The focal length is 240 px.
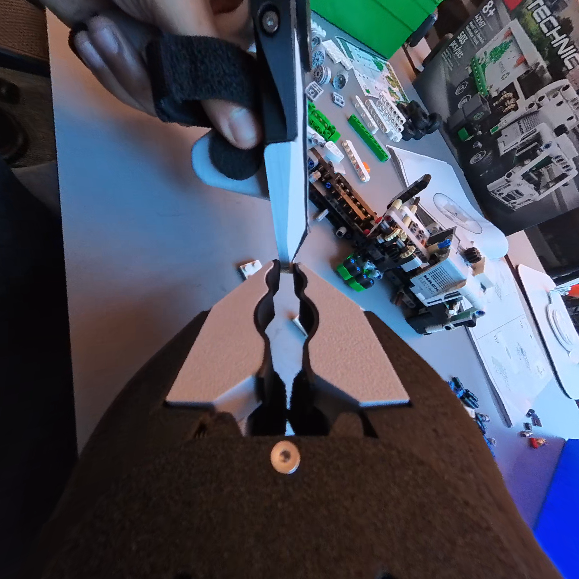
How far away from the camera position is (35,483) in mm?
99

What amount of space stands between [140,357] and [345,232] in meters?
0.19

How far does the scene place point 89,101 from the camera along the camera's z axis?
0.16m

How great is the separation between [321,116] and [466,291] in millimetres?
239

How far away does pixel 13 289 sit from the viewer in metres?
0.11

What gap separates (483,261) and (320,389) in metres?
0.22

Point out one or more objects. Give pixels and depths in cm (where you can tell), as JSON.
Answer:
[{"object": "small white plate", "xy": [250, 267]}, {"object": "truck", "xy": [407, 260], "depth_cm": 20.1}]

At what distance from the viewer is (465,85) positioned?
16.76 inches

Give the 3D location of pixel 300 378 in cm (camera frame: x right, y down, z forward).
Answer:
(0.8, 6.0, 16.5)

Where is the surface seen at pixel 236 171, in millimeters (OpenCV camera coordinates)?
(-27, -60, 124)

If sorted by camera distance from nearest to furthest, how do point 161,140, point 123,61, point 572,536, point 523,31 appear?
point 123,61 < point 161,140 < point 572,536 < point 523,31

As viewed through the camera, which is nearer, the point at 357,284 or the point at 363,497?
the point at 363,497

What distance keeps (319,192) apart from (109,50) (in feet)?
0.53

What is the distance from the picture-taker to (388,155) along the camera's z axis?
1.057 feet

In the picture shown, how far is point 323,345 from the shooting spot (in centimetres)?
8.0

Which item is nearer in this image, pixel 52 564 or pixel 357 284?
pixel 52 564

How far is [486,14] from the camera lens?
1.258 ft

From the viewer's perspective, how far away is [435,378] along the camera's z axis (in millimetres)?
70
